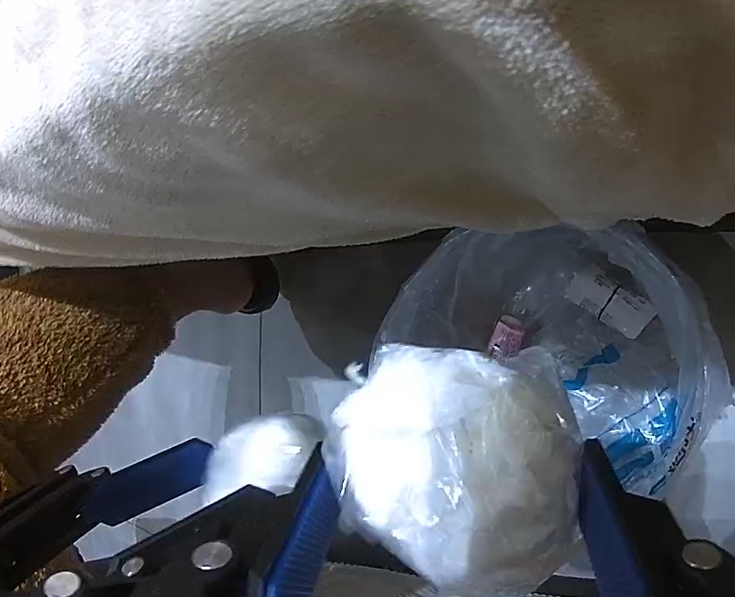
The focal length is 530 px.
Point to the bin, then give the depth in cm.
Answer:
[632, 356], 42.5 cm

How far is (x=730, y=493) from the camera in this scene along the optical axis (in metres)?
0.376

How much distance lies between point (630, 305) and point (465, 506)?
376 millimetres

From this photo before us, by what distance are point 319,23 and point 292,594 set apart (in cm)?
9.3

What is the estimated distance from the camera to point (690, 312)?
11.41 inches

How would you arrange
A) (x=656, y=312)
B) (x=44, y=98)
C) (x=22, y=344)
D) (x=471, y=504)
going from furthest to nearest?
(x=656, y=312)
(x=22, y=344)
(x=44, y=98)
(x=471, y=504)

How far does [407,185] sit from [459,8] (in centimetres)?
6.9

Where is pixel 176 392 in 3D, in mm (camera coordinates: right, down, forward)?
(-296, 138, 770)

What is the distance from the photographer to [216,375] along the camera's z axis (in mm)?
723

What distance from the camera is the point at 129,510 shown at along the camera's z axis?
18.0 centimetres

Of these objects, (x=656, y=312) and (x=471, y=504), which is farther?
(x=656, y=312)

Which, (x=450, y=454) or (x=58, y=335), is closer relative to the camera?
(x=450, y=454)

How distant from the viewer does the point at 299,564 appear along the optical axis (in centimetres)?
8.3

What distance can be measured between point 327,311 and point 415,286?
0.243 metres

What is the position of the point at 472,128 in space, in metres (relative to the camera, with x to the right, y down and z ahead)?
(0.020, -0.034, 0.099)

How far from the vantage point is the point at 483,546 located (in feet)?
0.309

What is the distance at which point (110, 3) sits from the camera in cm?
9.2

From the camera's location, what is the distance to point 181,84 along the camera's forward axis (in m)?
0.100
